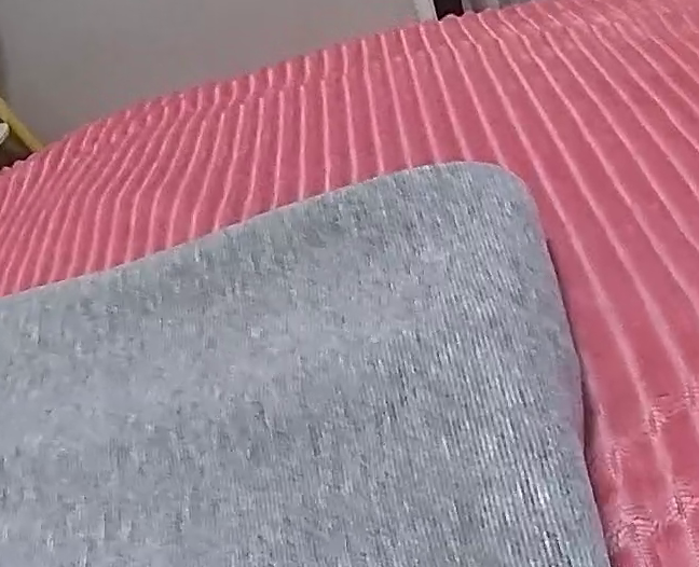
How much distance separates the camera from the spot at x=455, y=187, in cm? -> 24.4 cm
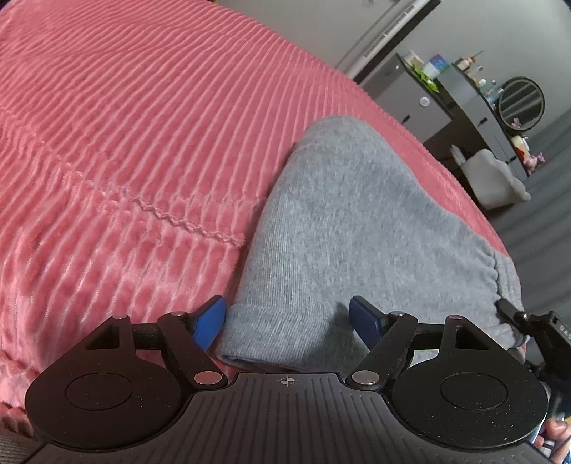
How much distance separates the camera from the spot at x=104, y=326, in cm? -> 7.8 cm
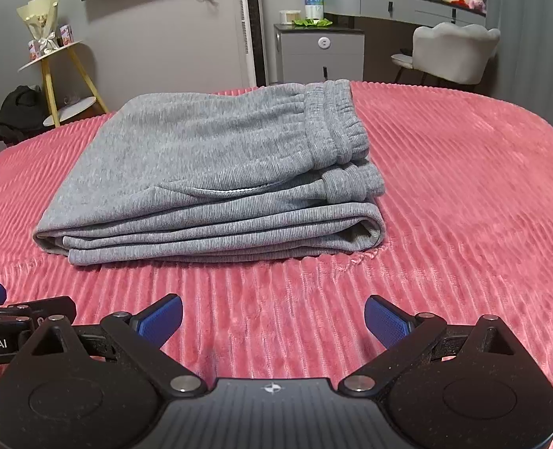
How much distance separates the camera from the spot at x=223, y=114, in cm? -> 30.8 cm
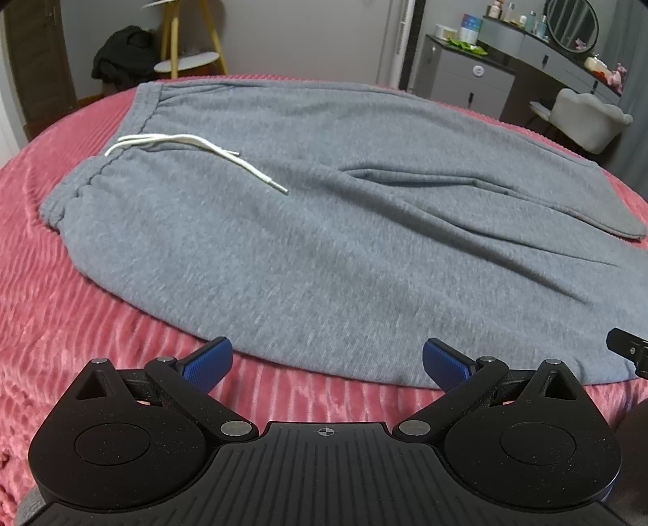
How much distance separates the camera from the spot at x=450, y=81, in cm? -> 117.5 cm
